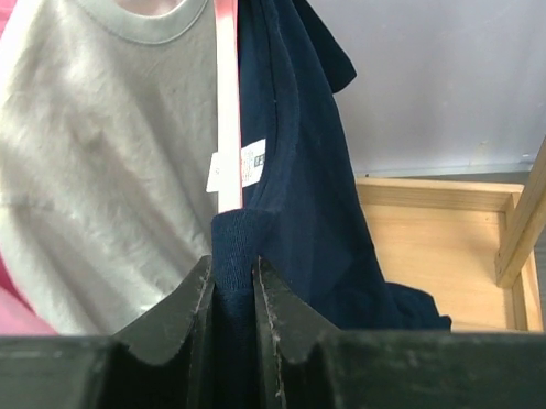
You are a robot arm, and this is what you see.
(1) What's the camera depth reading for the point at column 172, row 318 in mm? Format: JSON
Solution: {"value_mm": 89}
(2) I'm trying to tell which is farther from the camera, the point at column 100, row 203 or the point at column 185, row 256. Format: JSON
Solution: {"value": "point at column 185, row 256"}
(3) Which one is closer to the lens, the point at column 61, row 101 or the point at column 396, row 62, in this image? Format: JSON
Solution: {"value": "point at column 61, row 101"}
